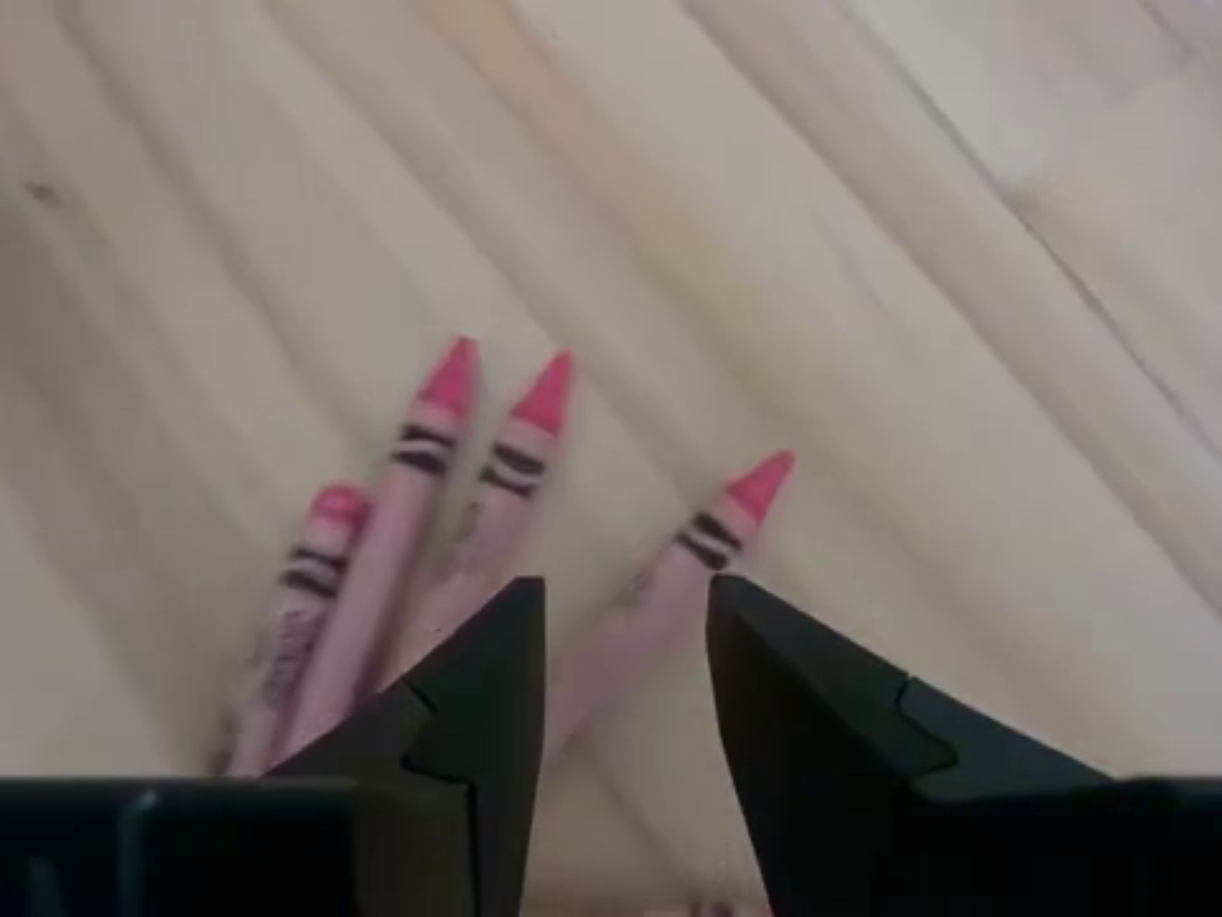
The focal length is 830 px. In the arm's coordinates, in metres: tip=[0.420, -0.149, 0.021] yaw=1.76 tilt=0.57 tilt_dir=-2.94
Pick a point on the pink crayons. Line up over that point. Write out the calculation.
Pink crayons: at (510, 497)
Going straight down, the gripper lands at: (629, 610)
Error right in the image ≈ -0.019 m
Error up in the image ≈ 0.018 m
Image right, in the arm's axes = (cos(yaw), sin(yaw)) = (cos(1.76), sin(1.76)) = (-0.188, 0.982)
Image up, in the arm's axes = (-sin(yaw), cos(yaw)) = (-0.982, -0.188)
Move = error right × image right + error up × image up = -0.019 × (-0.188, 0.982) + 0.018 × (-0.982, -0.188) = (-0.014, -0.022) m
New position = tip + move = (0.420, -0.149) + (-0.014, -0.022) = (0.406, -0.171) m
Distance to move = √((-0.014)² + (-0.022)²) = 0.026 m
Lined up to begin with (within 0.02 m)? 0.026 ≥ 0.02, so no
